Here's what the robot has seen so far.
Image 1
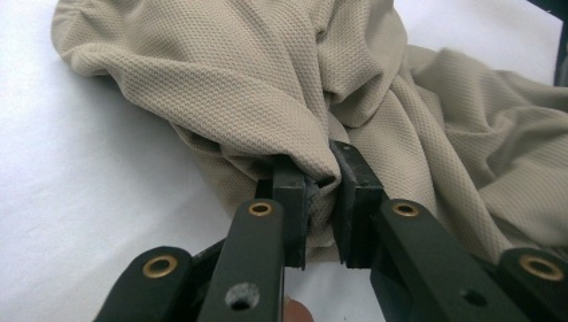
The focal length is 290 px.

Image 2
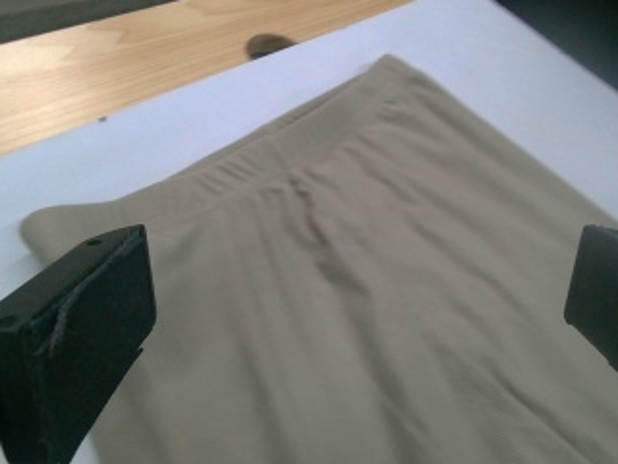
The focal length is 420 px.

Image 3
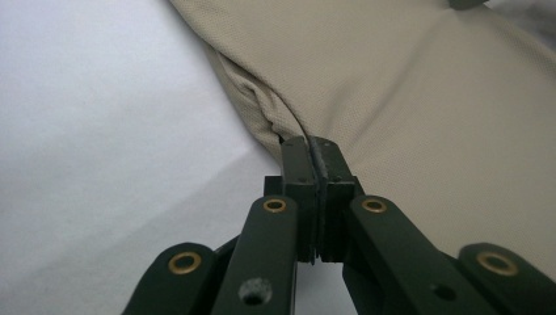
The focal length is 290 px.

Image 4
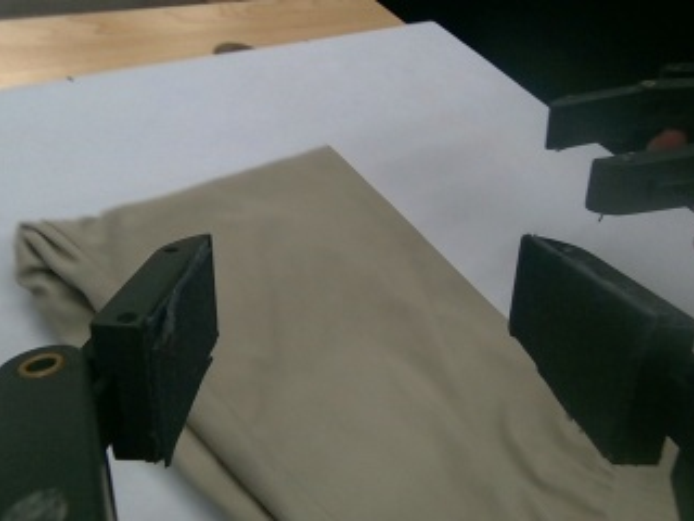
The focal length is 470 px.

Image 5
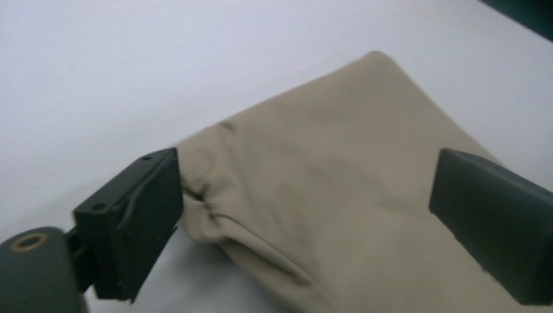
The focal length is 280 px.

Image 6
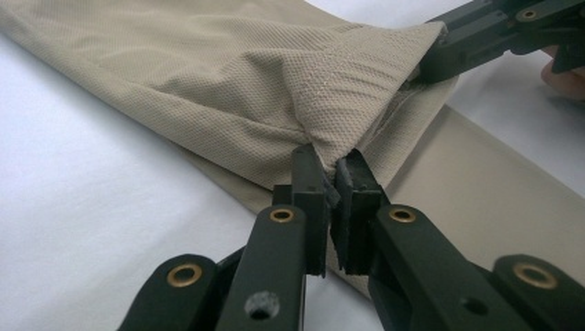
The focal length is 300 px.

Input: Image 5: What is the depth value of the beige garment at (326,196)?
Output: Approximately 13.9 centimeters
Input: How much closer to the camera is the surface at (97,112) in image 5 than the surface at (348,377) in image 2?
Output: 3.9 centimeters
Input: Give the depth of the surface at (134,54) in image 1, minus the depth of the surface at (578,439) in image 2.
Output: -10.4 centimeters
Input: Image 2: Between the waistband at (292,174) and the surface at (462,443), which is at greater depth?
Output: The waistband at (292,174)
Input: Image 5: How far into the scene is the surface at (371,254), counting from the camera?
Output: Approximately 13.3 centimeters
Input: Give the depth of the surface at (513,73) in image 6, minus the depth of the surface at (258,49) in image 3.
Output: 9.5 centimeters
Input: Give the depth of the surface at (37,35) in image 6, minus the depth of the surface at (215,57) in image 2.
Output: -14.5 centimeters
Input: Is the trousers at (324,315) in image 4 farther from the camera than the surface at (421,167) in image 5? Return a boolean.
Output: True
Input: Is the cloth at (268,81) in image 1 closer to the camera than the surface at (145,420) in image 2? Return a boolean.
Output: True
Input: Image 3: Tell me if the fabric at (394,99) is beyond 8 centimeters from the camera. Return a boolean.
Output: True
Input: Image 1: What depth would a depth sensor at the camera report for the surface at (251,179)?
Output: Approximately 9.9 centimeters
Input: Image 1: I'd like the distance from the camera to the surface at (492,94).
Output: Approximately 20.8 centimeters
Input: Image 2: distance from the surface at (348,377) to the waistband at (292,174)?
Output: Approximately 11.5 centimeters
